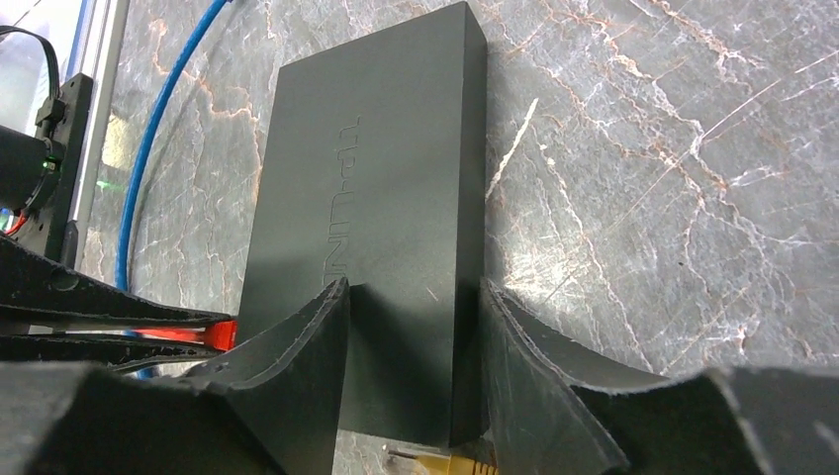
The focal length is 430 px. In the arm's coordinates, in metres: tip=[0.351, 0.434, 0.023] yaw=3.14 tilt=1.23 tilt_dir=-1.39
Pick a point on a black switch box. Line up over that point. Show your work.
Black switch box: at (371, 202)
Going straight down, the gripper lands at: (414, 288)
Error right in the image ≈ -0.013 m
Error up in the image ≈ 0.032 m
Image right, in the arm's axes = (cos(yaw), sin(yaw)) = (cos(3.14), sin(3.14)) = (-1.000, 0.002)
Image up, in the arm's axes = (-sin(yaw), cos(yaw)) = (-0.002, -1.000)
Move = error right · image right + error up · image up = -0.013 · (-1.000, 0.002) + 0.032 · (-0.002, -1.000) = (0.013, -0.032) m
Goal = tip + move = (0.351, 0.434) + (0.013, -0.032) = (0.364, 0.402) m
Distance to move = √(0.013² + (-0.032)²) = 0.035 m
Lined up before moving (within 0.02 m)? 0.035 ≥ 0.02, so no
